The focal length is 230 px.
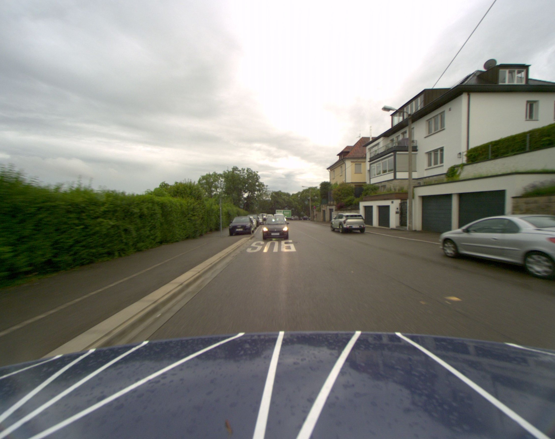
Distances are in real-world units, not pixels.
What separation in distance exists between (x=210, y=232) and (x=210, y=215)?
80.6 inches

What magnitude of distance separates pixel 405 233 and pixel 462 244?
1015 centimetres

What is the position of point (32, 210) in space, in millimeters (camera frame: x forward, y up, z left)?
(5222, 193, 5491)

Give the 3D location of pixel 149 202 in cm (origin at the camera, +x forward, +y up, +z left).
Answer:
(988, 71, 550)

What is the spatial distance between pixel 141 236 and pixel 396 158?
2401cm

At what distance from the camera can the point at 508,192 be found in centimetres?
943

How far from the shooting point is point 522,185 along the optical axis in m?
9.15

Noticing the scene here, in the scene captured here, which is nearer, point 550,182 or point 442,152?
point 550,182

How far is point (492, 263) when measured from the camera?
575cm

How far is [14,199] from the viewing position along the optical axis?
16.0ft

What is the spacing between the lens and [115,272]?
6.58 meters

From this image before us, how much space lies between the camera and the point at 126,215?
27.1ft

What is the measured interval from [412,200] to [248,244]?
38.1ft

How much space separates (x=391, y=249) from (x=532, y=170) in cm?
840

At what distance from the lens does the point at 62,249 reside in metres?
5.93

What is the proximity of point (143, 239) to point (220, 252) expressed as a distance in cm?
314

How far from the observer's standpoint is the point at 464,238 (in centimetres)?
661

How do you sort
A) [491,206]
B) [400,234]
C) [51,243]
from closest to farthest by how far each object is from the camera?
[51,243] < [491,206] < [400,234]

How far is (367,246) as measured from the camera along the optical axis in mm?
11406

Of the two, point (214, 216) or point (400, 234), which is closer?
point (400, 234)

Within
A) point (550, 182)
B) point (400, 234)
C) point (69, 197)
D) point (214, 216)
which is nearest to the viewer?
point (69, 197)

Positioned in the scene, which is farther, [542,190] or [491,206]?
[491,206]

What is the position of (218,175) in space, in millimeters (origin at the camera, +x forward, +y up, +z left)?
(70204, 13664, 18139)
